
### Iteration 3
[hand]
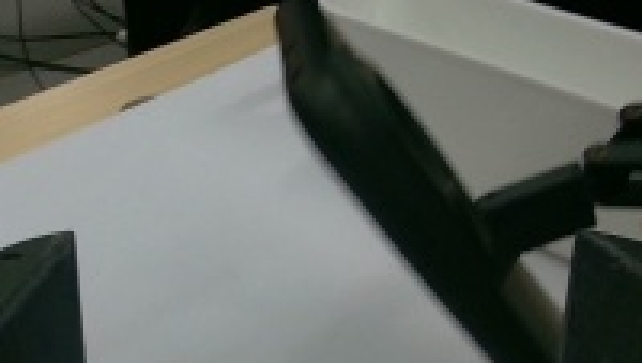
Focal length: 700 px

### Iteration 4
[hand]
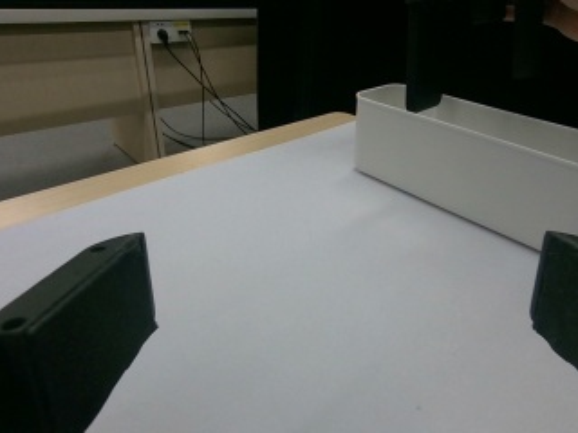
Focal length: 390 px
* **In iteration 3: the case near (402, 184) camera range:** 13.4 cm
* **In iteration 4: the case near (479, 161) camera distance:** 36.4 cm
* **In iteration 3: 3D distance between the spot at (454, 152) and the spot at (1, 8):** 201.7 cm
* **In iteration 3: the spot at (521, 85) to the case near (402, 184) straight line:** 23.2 cm
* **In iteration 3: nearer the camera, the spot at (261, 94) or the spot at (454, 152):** the spot at (454, 152)
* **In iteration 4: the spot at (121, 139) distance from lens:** 206.8 cm
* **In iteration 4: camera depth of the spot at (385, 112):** 42.0 cm
